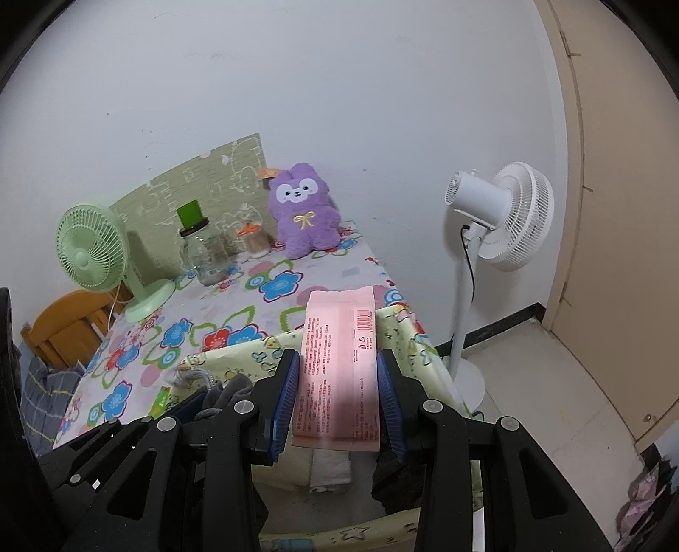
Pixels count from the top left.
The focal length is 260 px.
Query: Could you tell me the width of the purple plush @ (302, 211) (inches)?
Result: 4.9 in
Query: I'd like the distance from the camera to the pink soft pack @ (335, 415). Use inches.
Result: 4.3 in
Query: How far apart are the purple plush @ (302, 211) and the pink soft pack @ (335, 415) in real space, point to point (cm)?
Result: 47.2 cm
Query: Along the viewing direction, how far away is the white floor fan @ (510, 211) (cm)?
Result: 49.8 cm
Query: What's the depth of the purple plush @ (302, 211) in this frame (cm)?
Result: 52.1 cm
